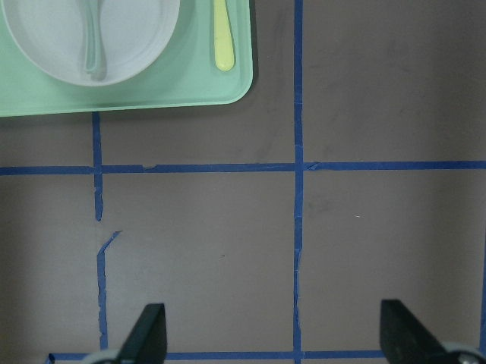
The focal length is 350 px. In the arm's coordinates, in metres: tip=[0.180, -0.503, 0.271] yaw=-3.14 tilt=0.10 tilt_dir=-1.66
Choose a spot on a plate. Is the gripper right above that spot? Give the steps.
Plate: pixel (46, 29)
Spot straight below the gripper: (254, 228)
Offset right in the picture ≈ -0.239 m
Offset up in the picture ≈ 0.239 m
Picture right, in the arm's axes = (cos(yaw), sin(yaw)) = (cos(-3.14), sin(-3.14)) = (-1.000, -0.002)
Picture up, in the arm's axes = (-sin(yaw), cos(yaw)) = (0.002, -1.000)
Move = offset right × picture right + offset up × picture up = -0.239 × (-1.000, -0.002) + 0.239 × (0.002, -1.000) = (0.239, -0.239) m
New position = tip + move = (0.180, -0.503) + (0.239, -0.239) = (0.419, -0.742) m
Length of the move = √(0.239² + (-0.239)²) = 0.338 m
Lined up (within 0.02 m)? 0.338 ≥ 0.02, so no
